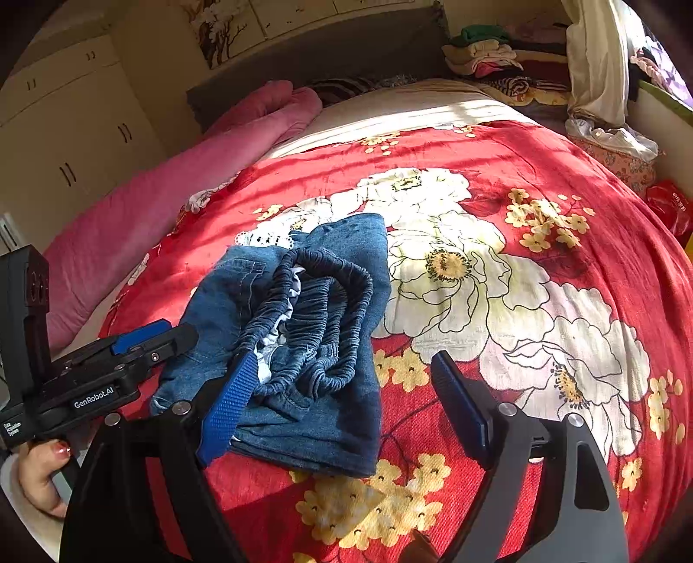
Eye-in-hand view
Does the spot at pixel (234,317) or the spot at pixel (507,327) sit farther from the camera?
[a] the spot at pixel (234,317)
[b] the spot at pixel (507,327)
a
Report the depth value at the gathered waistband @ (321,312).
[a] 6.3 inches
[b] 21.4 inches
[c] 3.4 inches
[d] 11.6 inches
a
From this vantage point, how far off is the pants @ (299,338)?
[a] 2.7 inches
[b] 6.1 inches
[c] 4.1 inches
b
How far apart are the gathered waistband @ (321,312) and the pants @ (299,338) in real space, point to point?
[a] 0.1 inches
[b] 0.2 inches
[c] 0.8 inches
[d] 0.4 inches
c
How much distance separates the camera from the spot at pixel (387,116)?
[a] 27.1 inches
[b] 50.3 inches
a
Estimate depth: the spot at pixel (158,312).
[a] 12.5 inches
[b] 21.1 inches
a
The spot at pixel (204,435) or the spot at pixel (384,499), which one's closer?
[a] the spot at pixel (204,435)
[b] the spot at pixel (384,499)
a
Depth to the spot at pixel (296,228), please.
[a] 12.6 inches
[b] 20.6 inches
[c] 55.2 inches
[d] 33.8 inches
a
